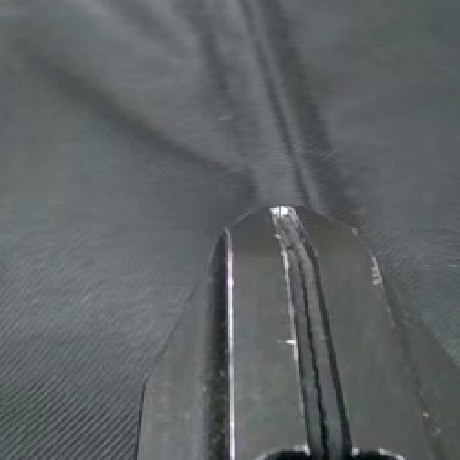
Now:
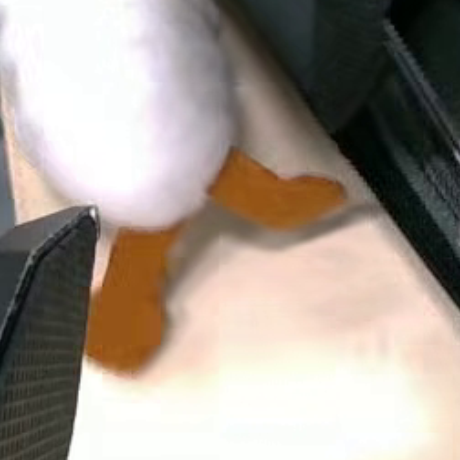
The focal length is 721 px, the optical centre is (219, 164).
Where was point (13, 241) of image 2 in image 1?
on the gripper
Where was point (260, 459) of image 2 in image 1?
out of view
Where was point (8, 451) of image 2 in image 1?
on the gripper
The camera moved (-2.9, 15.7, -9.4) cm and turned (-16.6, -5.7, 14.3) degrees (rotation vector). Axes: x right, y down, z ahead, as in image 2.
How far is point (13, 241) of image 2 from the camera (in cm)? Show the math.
Match in image 1: it moves with the camera, so can't triangulate
Depth by eye ≈ 8.7 cm
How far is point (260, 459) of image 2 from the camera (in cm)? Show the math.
Match in image 1: out of view, so can't triangulate
Depth by eye ≈ 16.2 cm
